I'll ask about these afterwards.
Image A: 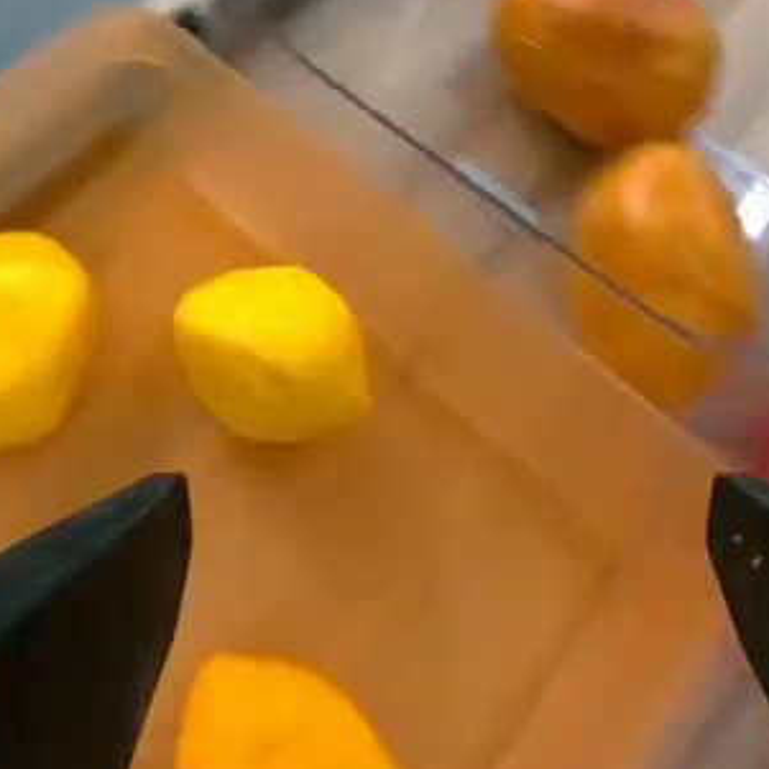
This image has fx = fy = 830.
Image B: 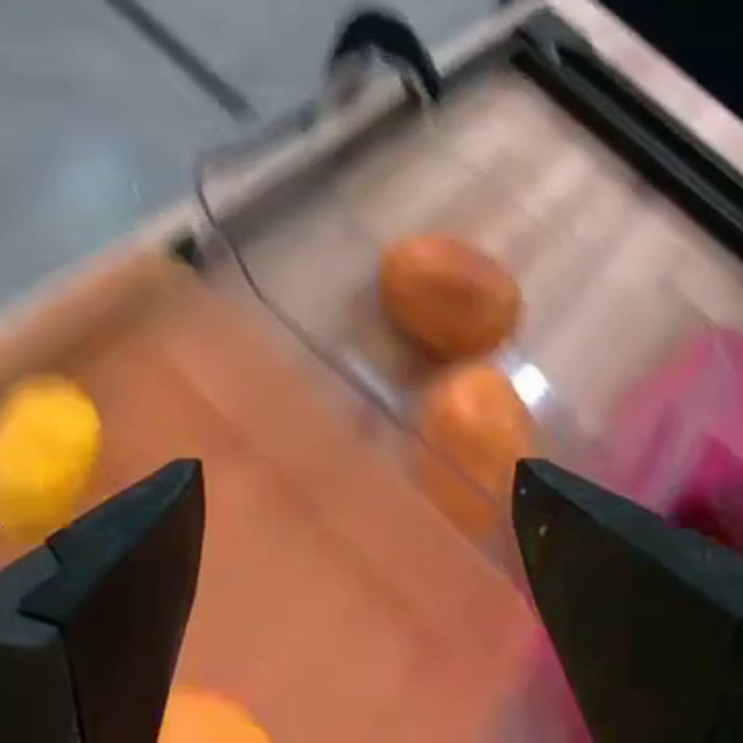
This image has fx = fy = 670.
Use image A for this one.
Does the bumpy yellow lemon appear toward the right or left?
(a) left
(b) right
(a)
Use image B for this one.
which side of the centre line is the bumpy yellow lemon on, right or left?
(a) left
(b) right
(a)
